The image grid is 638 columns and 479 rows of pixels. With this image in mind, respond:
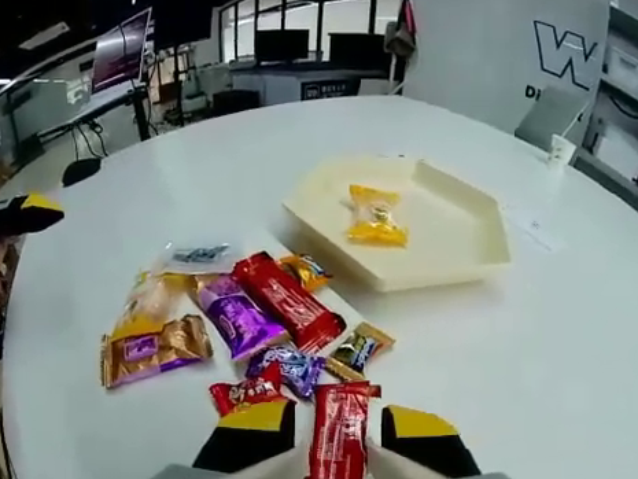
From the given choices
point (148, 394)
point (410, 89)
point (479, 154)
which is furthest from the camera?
point (410, 89)

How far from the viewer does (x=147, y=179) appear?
383 mm

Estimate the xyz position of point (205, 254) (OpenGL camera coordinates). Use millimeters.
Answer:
(-93, -11, -223)

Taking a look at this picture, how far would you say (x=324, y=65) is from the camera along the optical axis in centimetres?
228.7

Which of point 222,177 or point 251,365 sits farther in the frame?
point 222,177

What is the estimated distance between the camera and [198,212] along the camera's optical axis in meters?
0.299

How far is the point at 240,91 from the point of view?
2.379m

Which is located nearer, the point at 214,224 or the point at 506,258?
the point at 506,258

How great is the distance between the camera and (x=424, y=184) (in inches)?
12.94

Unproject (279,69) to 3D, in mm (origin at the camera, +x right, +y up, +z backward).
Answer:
(-345, 1442, -2121)

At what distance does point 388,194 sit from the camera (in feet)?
0.919

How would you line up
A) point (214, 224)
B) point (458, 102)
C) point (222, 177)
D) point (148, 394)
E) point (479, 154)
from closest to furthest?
1. point (148, 394)
2. point (214, 224)
3. point (222, 177)
4. point (479, 154)
5. point (458, 102)

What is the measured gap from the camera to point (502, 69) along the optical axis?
1735 mm

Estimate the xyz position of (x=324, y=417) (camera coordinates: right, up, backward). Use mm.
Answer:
(2, -87, -122)

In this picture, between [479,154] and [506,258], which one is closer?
[506,258]

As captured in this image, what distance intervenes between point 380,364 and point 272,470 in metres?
0.118

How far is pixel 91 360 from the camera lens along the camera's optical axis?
15.0 cm

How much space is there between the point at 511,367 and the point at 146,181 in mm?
484

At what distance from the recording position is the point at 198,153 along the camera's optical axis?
45.2 centimetres

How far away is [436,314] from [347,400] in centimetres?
9.8

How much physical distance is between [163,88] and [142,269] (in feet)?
15.261

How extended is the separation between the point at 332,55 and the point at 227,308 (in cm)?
377.9

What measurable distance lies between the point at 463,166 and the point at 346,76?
2.043 m
